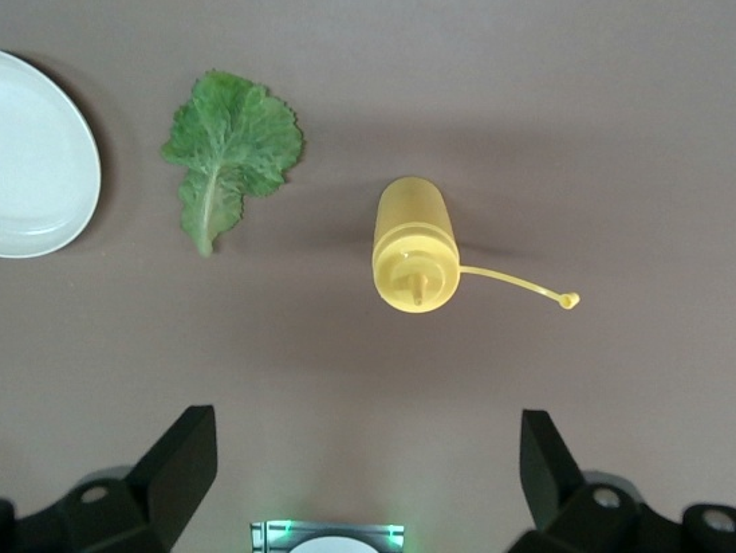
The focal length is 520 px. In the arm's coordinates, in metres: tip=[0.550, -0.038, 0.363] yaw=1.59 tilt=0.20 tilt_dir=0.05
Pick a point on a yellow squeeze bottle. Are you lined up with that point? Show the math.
Yellow squeeze bottle: at (417, 257)
Where the gripper would land: (388, 177)
Offset right in the picture ≈ 0.022 m
Offset up in the picture ≈ -0.019 m
Picture right, in the arm's axes = (cos(yaw), sin(yaw)) = (cos(1.59), sin(1.59)) = (-0.019, 1.000)
Picture up, in the arm's axes = (-sin(yaw), cos(yaw)) = (-1.000, -0.019)
Move = offset right × picture right + offset up × picture up = 0.022 × (-0.019, 1.000) + (-0.019) × (-1.000, -0.019) = (0.019, 0.022) m
Goal = tip + move = (0.550, -0.038) + (0.019, 0.022) = (0.569, -0.016) m
Length of the move = √(0.019² + 0.022²) = 0.029 m
Lined up (within 0.02 m)? 0.029 ≥ 0.02, so no
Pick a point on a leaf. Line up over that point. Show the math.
Leaf: at (235, 136)
Where the gripper would land: (388, 177)
Offset right in the picture ≈ -0.141 m
Offset up in the picture ≈ 0.046 m
Picture right, in the arm's axes = (cos(yaw), sin(yaw)) = (cos(1.59), sin(1.59)) = (-0.019, 1.000)
Picture up, in the arm's axes = (-sin(yaw), cos(yaw)) = (-1.000, -0.019)
Move = offset right × picture right + offset up × picture up = -0.141 × (-0.019, 1.000) + 0.046 × (-1.000, -0.019) = (-0.043, -0.142) m
Goal = tip + move = (0.550, -0.038) + (-0.043, -0.142) = (0.507, -0.180) m
Length of the move = √((-0.043)² + (-0.142)²) = 0.148 m
Lined up to begin with (within 0.02 m)? 0.148 ≥ 0.02, so no
